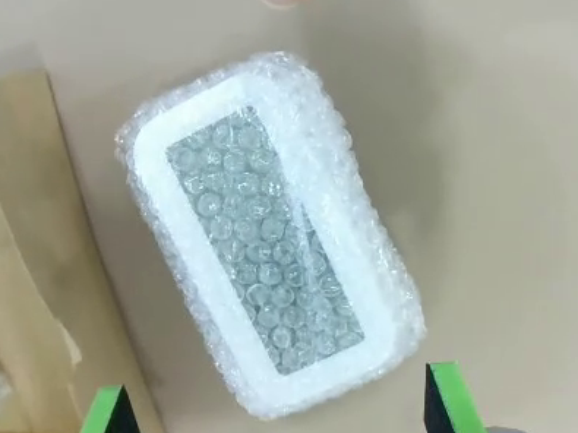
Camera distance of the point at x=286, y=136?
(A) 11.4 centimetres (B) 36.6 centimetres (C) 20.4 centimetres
(C) 20.4 centimetres
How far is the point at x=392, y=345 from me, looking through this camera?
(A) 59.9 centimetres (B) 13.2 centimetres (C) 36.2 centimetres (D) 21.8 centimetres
(D) 21.8 centimetres
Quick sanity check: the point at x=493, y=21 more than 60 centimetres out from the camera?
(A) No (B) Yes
(A) No
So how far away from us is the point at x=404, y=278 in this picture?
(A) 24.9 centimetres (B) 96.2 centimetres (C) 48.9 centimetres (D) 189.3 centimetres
(A) 24.9 centimetres
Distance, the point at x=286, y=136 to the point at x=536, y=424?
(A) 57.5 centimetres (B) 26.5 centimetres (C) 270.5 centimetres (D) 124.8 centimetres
(B) 26.5 centimetres
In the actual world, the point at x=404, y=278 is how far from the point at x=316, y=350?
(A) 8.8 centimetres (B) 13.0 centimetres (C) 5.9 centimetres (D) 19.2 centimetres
(C) 5.9 centimetres
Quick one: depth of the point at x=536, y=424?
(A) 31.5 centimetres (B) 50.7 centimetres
(A) 31.5 centimetres
